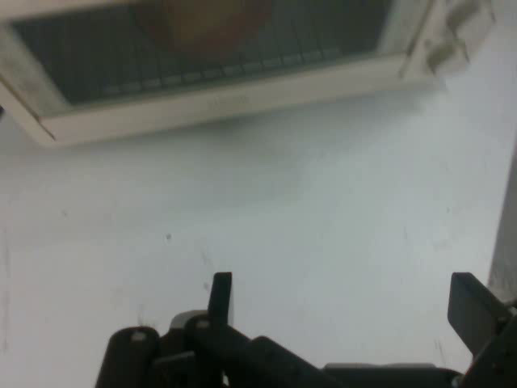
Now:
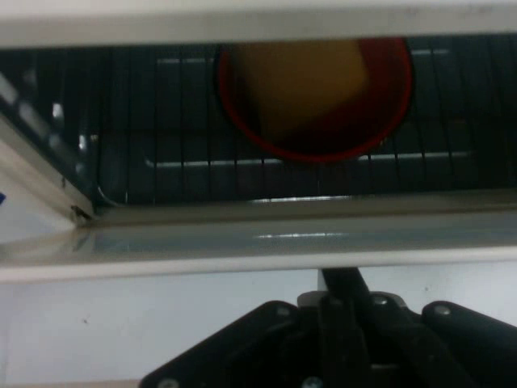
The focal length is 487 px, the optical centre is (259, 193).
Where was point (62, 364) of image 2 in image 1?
[53, 238]
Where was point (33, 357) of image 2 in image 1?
[30, 236]
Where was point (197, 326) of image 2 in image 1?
[153, 199]
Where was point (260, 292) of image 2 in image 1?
[198, 169]
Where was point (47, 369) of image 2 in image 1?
[42, 243]
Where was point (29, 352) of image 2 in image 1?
[27, 233]
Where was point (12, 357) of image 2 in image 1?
[14, 239]
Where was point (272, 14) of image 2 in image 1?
out of view
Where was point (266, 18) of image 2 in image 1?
out of view
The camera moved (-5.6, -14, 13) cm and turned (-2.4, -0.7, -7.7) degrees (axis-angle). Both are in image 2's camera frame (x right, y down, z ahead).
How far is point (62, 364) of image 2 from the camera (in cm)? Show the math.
Match in image 1: (53, 238)
Lens distortion: small
With the camera's turn undone = (53, 238) rotated by (2.4, 0.7, 7.7) degrees = (58, 190)
Disparity in y = 190 - 364 = -174 px
Pixels from centre = 190 - 193 = -3 px
Depth = (focal length · move down - pixels from centre · move ahead) / disparity = (487 · (-14) - (-3) · 13) / (-174) = (-6818 - (-39)) / (-174) = -6779 / (-174) = 39.0 cm
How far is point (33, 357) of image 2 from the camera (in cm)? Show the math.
Match in image 1: (30, 236)
Lens distortion: small
With the camera's turn undone = (30, 236) rotated by (2.4, 0.7, 7.7) degrees = (35, 185)
Disparity in y = 185 - 357 = -172 px
Pixels from centre = 185 - 193 = -8 px
Depth = (focal length · move down - pixels from centre · move ahead) / disparity = (487 · (-14) - (-8) · 13) / (-172) = (-6818 - (-104)) / (-172) = -6714 / (-172) = 39.0 cm
